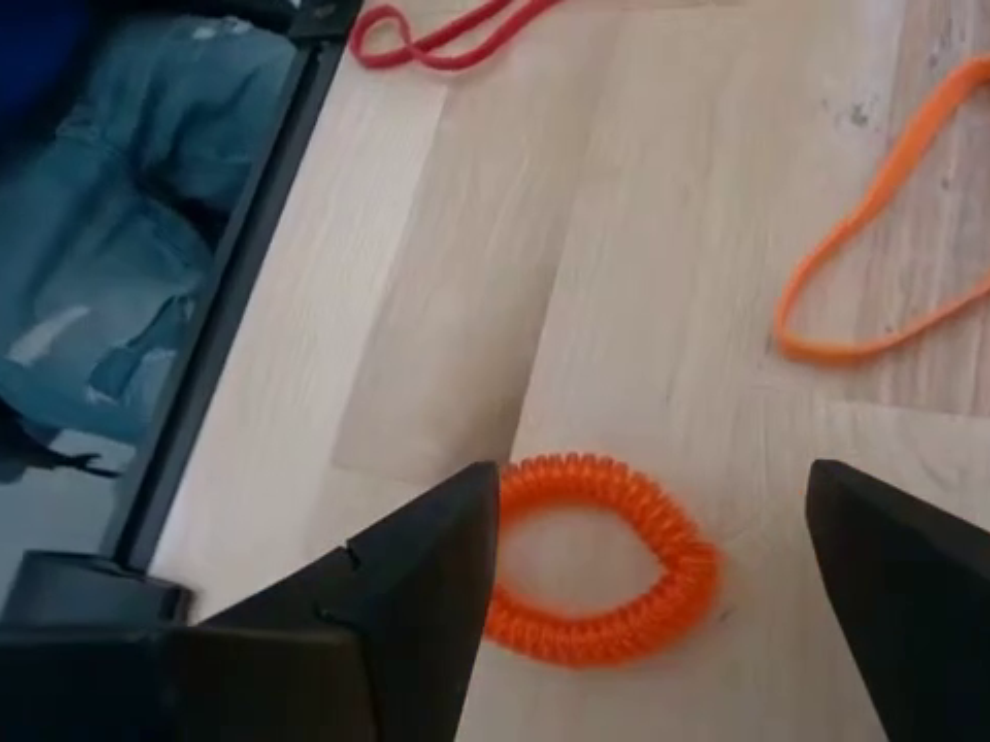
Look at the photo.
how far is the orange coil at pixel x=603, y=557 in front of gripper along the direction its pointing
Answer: 0.7 inches
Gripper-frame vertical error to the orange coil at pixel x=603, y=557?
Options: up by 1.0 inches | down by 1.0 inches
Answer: down by 1.0 inches
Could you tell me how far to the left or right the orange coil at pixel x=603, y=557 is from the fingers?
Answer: Left by 0.3 inches
